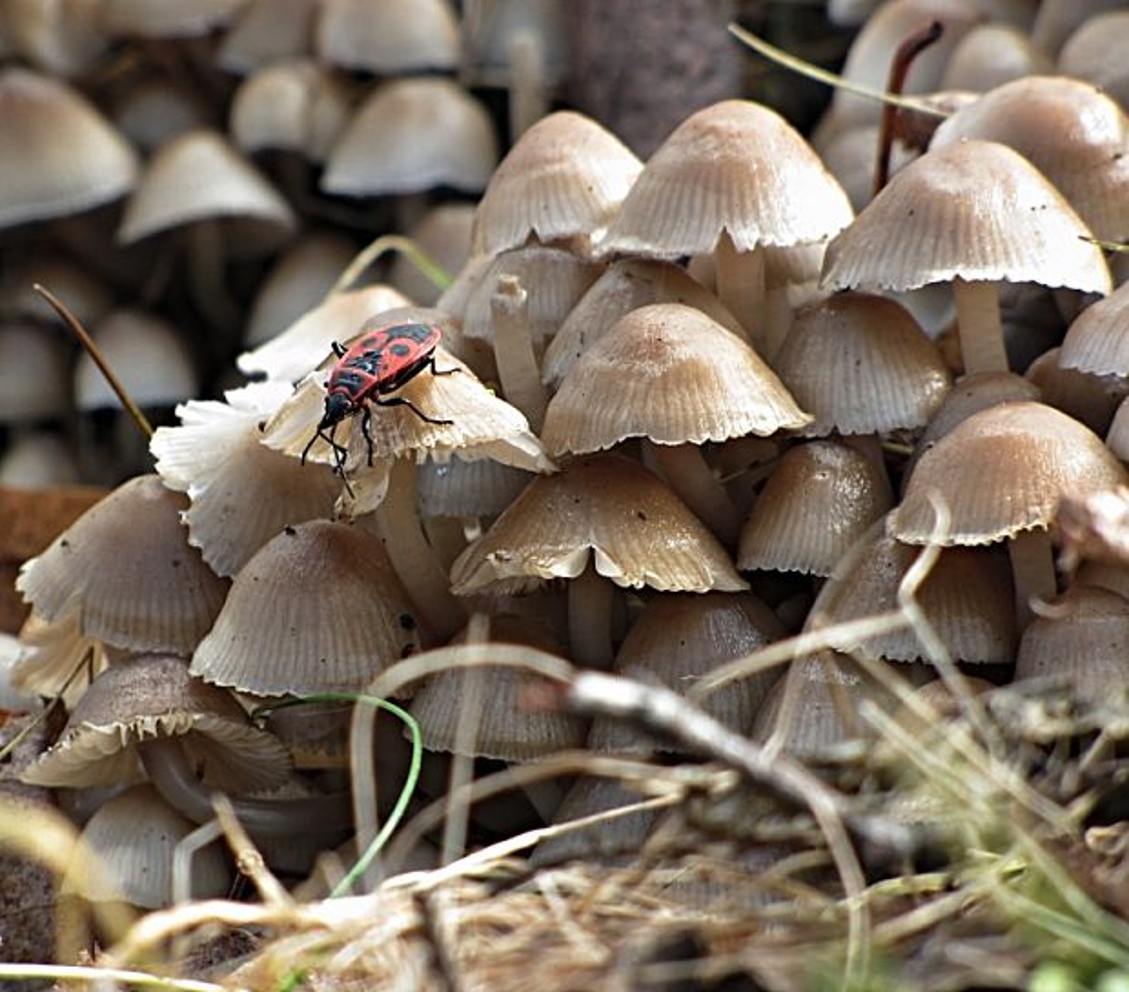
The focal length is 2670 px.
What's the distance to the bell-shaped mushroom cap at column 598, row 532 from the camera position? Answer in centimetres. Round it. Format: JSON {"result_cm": 16}
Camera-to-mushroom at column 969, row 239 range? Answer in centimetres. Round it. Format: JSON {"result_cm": 17}
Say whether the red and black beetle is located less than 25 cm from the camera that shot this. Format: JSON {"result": true}
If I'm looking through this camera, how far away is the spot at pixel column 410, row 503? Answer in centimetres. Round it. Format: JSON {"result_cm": 17}
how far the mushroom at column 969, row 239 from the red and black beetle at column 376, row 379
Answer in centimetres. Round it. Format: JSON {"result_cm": 4}
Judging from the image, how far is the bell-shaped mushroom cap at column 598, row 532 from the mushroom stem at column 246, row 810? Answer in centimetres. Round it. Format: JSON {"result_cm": 3}
